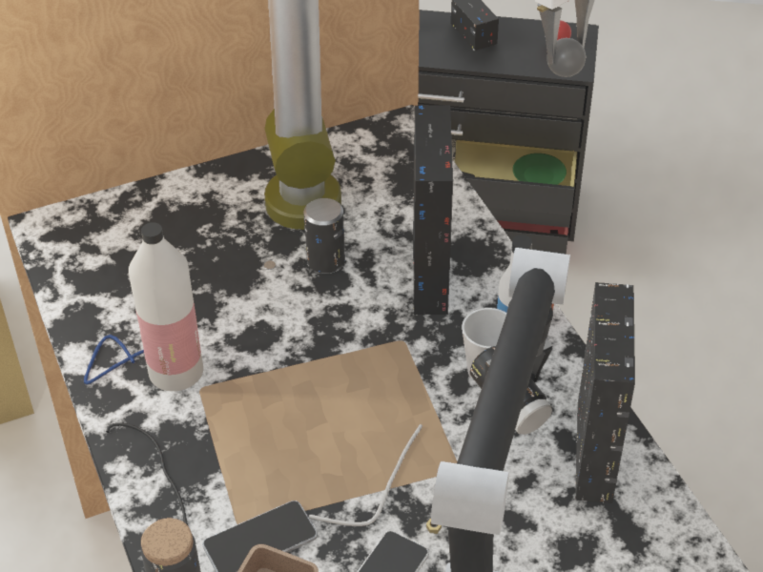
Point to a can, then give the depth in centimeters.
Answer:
[324,235], 230.3 centimeters

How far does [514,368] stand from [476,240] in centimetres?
82.3

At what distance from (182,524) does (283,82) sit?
774mm

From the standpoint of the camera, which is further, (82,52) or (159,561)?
(82,52)

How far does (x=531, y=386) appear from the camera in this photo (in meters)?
2.004

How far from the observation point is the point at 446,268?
2.225 metres

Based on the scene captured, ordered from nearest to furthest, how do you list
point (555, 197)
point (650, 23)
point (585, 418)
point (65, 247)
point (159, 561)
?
point (159, 561) → point (585, 418) → point (65, 247) → point (555, 197) → point (650, 23)

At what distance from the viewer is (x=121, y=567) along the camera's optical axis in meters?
3.053

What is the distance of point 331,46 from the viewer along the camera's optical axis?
252.0cm

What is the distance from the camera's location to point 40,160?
242.8 cm

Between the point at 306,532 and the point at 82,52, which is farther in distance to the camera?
the point at 82,52

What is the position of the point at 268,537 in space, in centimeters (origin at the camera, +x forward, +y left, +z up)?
(198.7, 16.3, -36.1)

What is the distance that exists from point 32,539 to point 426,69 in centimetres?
146.2

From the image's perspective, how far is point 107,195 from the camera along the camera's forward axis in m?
2.517

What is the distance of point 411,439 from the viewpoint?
6.932 ft

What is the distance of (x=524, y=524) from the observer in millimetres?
2009

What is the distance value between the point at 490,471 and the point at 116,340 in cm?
98.0

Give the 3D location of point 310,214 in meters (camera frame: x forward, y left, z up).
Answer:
(2.299, 0.118, 0.120)
